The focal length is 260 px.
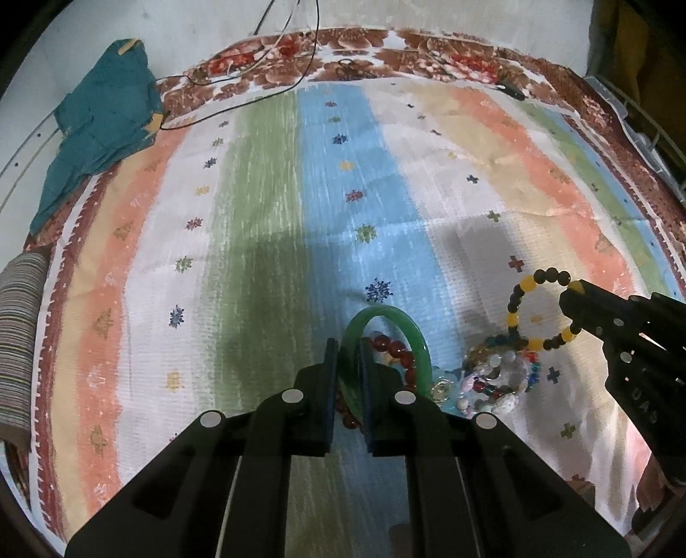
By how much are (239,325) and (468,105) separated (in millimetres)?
538

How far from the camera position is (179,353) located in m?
0.193

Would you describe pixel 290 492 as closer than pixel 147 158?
Yes

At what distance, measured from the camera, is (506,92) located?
0.450m

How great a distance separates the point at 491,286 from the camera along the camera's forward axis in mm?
217

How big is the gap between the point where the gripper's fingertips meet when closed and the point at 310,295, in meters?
0.100

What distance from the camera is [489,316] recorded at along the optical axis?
0.205m

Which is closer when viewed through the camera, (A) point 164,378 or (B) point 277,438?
(B) point 277,438

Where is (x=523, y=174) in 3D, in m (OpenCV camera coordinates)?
(0.251, -0.156, 0.292)

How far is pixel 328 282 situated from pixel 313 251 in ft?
0.118

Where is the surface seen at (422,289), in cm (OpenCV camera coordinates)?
(6.4, 0.5, 22.0)

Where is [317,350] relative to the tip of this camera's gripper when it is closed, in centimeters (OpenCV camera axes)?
(-2.3, 1.8, 6.9)

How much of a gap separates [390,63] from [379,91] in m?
0.181

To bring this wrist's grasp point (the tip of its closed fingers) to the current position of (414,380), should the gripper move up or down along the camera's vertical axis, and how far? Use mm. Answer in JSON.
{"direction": "down", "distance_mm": 36}

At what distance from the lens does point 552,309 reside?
0.203 m

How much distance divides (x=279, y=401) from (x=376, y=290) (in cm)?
15.9

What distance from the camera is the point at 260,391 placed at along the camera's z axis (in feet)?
0.595

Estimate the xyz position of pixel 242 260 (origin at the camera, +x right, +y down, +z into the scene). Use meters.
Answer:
(-0.101, -0.022, 0.239)

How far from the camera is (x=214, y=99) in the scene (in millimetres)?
437

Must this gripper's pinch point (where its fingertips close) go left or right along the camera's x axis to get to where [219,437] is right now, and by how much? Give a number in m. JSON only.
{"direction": "left", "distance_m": 0.034}

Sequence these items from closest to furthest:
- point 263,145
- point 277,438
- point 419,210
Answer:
point 277,438 < point 419,210 < point 263,145

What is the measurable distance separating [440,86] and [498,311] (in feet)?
1.684

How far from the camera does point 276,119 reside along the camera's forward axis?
1.189ft

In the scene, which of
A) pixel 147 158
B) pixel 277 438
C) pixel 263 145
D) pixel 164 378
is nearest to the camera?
pixel 277 438

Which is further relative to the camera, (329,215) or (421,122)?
(421,122)

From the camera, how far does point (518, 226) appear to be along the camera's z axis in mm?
245

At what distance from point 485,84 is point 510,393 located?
70.6 centimetres
